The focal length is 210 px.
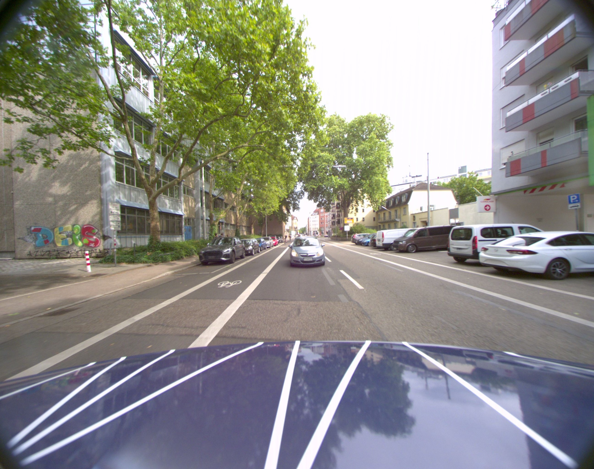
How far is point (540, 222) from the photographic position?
1512 cm

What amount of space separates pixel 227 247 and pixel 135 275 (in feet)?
15.1

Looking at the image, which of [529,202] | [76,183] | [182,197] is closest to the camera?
[76,183]

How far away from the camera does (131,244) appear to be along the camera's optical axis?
52.4 feet

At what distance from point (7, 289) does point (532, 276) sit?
17090mm

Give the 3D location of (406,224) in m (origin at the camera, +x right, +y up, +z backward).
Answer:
(24.21, 2.75, -46.66)

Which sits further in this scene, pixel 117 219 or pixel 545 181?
pixel 545 181

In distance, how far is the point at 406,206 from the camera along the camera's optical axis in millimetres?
46141

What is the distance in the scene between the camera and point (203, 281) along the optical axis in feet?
27.1

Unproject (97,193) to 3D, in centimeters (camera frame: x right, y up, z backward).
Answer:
(-1351, 293, -1401)

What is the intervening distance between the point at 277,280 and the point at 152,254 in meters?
9.99

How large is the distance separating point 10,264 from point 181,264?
999cm

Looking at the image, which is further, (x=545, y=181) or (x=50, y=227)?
(x=50, y=227)

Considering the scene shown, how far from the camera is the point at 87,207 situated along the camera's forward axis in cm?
1403

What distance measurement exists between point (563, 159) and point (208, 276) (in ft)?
58.3

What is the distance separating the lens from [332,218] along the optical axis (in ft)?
254

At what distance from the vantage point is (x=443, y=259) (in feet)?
41.2

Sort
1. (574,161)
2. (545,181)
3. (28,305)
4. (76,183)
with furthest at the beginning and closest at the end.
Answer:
(76,183)
(545,181)
(574,161)
(28,305)

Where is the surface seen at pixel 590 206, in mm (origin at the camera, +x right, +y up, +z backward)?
(21090, 2151, -15054)

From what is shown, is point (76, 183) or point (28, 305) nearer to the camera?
point (28, 305)

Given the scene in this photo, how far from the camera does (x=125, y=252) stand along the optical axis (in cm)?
1534

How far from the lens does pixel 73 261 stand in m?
13.8

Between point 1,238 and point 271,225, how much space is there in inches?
1995
